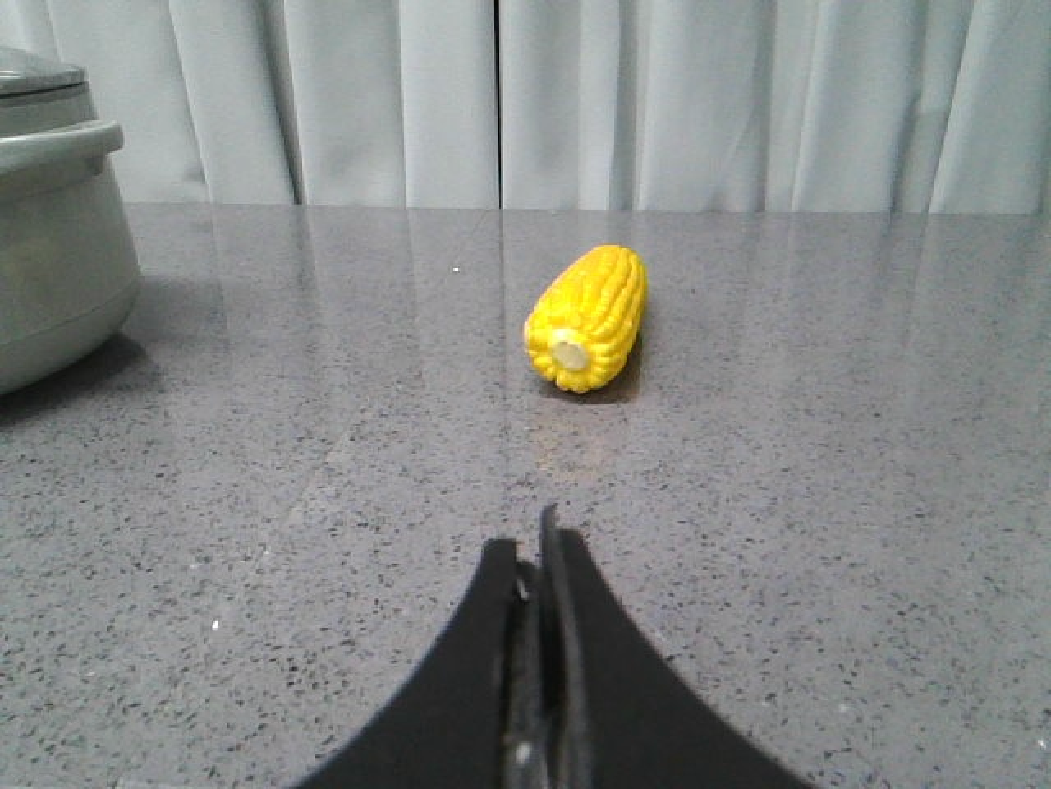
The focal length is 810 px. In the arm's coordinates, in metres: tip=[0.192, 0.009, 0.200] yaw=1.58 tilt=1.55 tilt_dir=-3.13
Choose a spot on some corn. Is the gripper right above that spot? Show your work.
Corn: at (588, 316)
Where the gripper would land: below the image
Offset right in the image ≈ 0.025 m
Offset up in the image ≈ 0.260 m
Image right, in the arm's axes = (cos(yaw), sin(yaw)) = (cos(1.58), sin(1.58)) = (-0.009, 1.000)
Image up, in the arm's axes = (-sin(yaw), cos(yaw)) = (-1.000, -0.009)
Move = offset right × image right + offset up × image up = 0.025 × (-0.009, 1.000) + 0.260 × (-1.000, -0.009) = (-0.260, 0.023) m
Goal = tip + move = (0.192, 0.009) + (-0.260, 0.023) = (-0.068, 0.032) m
Distance to move = √((-0.260)² + 0.023²) = 0.261 m
Lined up (within 0.02 m)? 0.261 ≥ 0.02, so no
